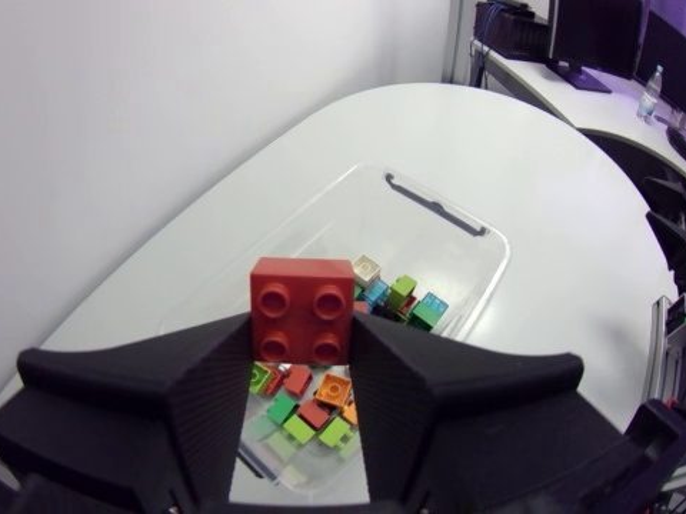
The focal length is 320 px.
Prompt: Is the spot at (117, 222) out past 200 mm from the camera?
[a] Yes
[b] No
Response: a

Prompt: Need to know the nearer one: the spot at (365, 426) or the spot at (350, 256).
[a] the spot at (350, 256)
[b] the spot at (365, 426)
Response: b

Prompt: If I'm looking through this camera, how far away is the spot at (432, 149)?
[a] 924 mm
[b] 643 mm
Response: b

Prompt: Find the depth of the spot at (299, 486).
[a] 170 mm
[b] 92 mm
[c] 316 mm
[d] 584 mm
Response: a

Prompt: does the spot at (408, 319) sit further than 200 mm away from the lens
[a] No
[b] Yes
Response: b

Prompt: So how far away from us is the spot at (479, 94) in this picture?
[a] 808 mm
[b] 3851 mm
[c] 1764 mm
Response: a

Prompt: distance the spot at (117, 222) and the spot at (299, 486)
[a] 237 mm
[b] 485 mm
[c] 995 mm
Response: b

Prompt: Tell me the distance between the spot at (365, 426) and the spot at (350, 256).
[a] 326 mm
[b] 567 mm
Response: a

